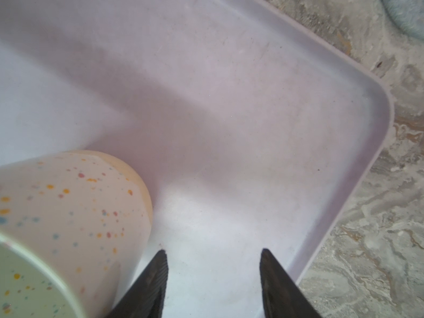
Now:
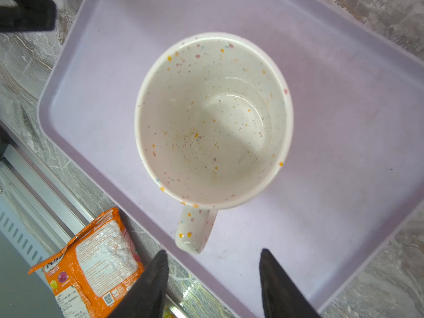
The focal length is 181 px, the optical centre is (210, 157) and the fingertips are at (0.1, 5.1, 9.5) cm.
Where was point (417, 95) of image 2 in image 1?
[334, 86]
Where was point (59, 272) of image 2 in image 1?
out of view
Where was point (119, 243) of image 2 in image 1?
out of view
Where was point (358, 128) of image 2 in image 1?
[282, 133]
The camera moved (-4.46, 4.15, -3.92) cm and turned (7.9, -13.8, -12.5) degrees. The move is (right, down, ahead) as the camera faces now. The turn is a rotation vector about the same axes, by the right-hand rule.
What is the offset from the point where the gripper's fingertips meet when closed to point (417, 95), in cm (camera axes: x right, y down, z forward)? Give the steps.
Match in image 1: (334, 86)
Lens distortion: small
Corrected for the turn = (334, 86) rotated by (-7.9, 13.8, 12.5) degrees = (419, 139)
Disparity in y = 139 − 95 = 44 px
Pixels from centre = 139 − 157 = -18 px
Depth = (focal length × move down − pixels from centre × move ahead) ÷ disparity = (181 × 4.15 − (-18) × (-3.92)) ÷ 44 = (751.15 − 70.56) ÷ 44 = 680.59 ÷ 44 = 15.5 cm
Right of the camera ≈ 17.8 cm
Down from the camera ≈ -5.0 cm
From the fingertips = (right, down, depth) − fingertips = (17.8, -5.0, 15.5) − (0.1, 5.1, 9.5) = (17.7, -10.1, 6.0) cm
Would the fingertips close on that exact spot? no
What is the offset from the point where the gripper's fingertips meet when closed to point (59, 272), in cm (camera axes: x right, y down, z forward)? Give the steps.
Match in image 1: out of view, so can't triangulate
Depth by eye ≈ 21.7 cm
Right of the camera ≈ -18.2 cm
Down from the camera ≈ 12.9 cm
From the fingertips = (right, down, depth) − fingertips = (-18.2, 12.9, 21.7) − (0.1, 5.1, 9.5) = (-18.3, 7.8, 12.2) cm
Would the fingertips close on that exact spot? no
